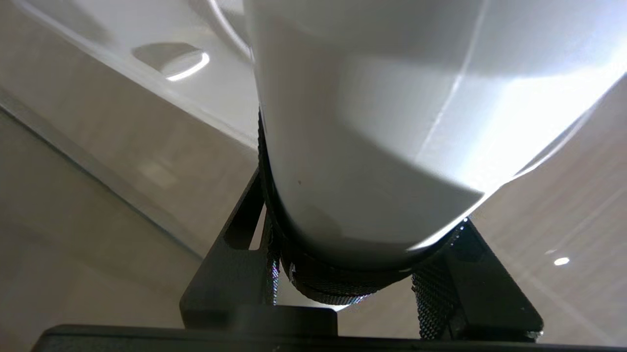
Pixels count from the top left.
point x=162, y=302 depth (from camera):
86.5 cm
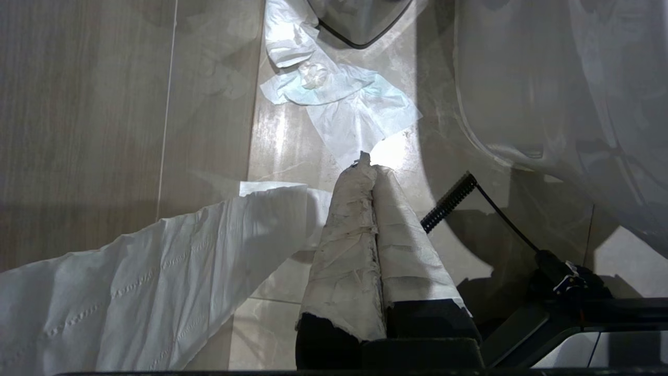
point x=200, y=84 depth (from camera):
38.3 cm
